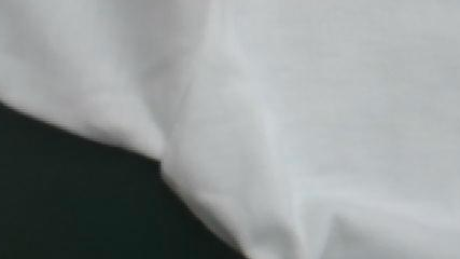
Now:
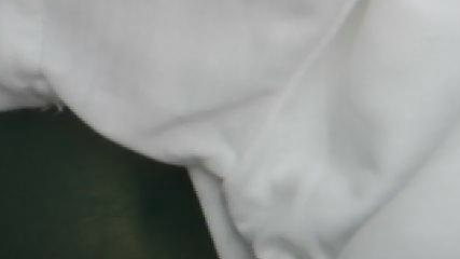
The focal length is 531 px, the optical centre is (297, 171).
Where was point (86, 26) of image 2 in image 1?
out of view
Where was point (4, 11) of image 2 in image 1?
out of view
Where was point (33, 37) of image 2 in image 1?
out of view
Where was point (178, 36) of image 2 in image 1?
out of view
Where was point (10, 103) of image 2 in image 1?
out of view
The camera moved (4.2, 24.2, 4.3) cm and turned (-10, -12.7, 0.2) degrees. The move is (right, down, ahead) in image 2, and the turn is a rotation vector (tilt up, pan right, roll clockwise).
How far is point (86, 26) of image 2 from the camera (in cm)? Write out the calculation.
Same point in image 1: out of view, so can't triangulate
Depth ≈ 12.6 cm
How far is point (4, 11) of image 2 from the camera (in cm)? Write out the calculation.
Same point in image 1: out of view, so can't triangulate
Depth ≈ 12.3 cm
